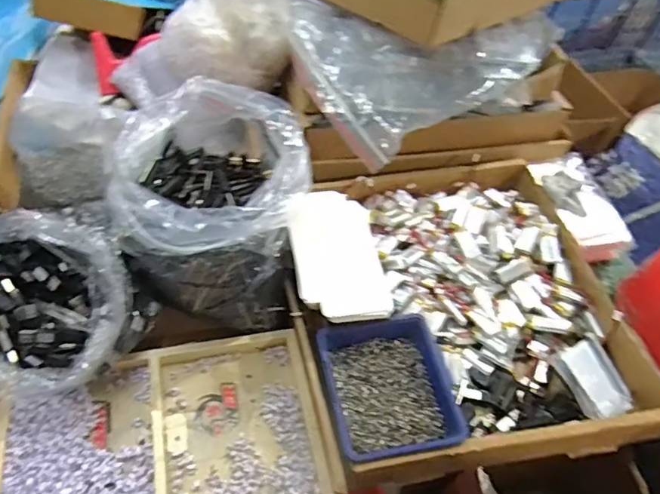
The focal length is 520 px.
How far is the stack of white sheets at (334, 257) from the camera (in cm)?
59.8
